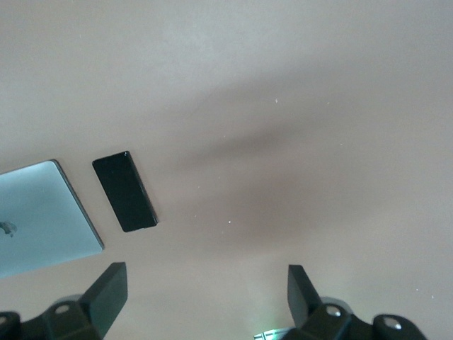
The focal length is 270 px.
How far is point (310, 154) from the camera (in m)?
0.504
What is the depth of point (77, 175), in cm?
51.8
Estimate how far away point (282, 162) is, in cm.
50.9
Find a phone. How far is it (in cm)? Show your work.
Position in the image: (115, 170)
Endpoints: (110, 156), (140, 228)
Span in pixels = √((140 − 110)² + (228 − 156)²) = 78 px
Physical span ≈ 15.7 cm
Distance from the camera = focal length × physical span / span in pixels = 270 × 15.7 / 78 = 54.3 cm
